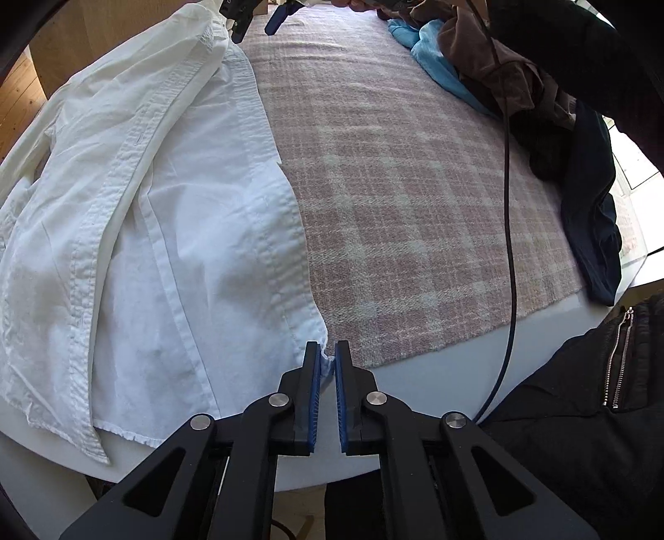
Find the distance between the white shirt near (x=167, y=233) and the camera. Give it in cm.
That's 15.2 cm.
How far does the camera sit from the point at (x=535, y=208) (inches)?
8.8 in from the camera.
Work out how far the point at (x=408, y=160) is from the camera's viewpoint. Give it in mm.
201 mm.
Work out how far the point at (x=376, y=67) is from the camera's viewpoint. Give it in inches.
Around 9.6 in.
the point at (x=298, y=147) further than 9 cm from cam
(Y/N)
Y
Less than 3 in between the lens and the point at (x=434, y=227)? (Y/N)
N
